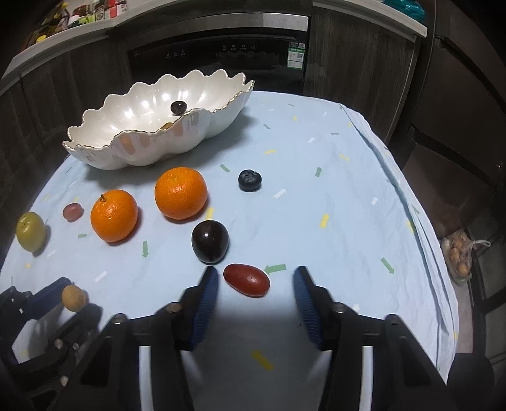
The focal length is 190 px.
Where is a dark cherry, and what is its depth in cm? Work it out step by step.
Position in the image: (209, 236)
Edge pixels: (191, 242), (228, 242)
Size in the image = 228 - 191 = 37 px
Real size ≈ 2.5 cm
Distance from the camera = focal length × real size / size in the image = 190 × 2.5 / 37 = 12.8 cm
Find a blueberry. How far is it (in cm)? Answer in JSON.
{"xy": [178, 107], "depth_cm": 26.3}
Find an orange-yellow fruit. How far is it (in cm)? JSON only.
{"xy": [180, 189], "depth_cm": 13.6}
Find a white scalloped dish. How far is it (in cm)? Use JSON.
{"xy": [120, 134], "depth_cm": 12.0}
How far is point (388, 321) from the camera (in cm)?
6.2
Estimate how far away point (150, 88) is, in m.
0.278
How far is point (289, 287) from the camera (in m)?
0.120
